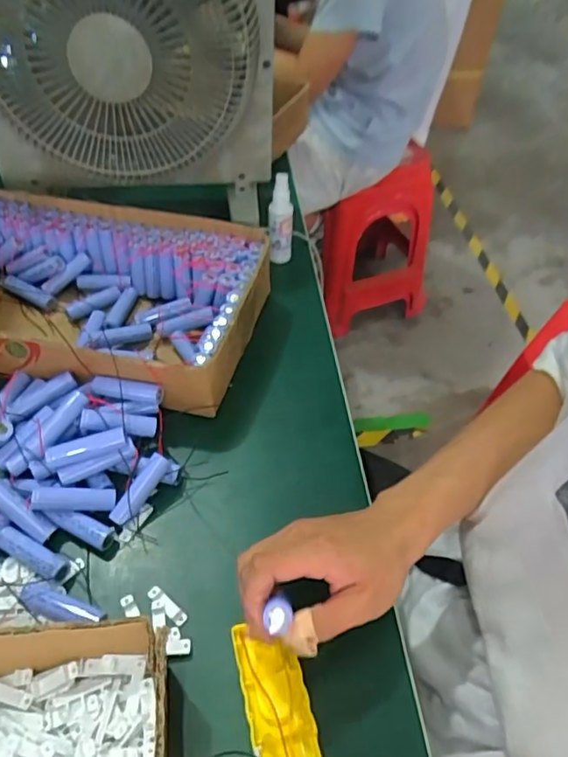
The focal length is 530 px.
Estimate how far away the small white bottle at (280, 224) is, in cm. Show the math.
Edge pixels: (281, 172), (280, 264)
Actual span ~ 11.7 cm
Span in pixels = sqrt((281 - 280)**2 + (264 - 172)**2) = 92 px
Depth = focal length * actual span / span in pixels = 530 * 11.7 / 92 = 67.4 cm
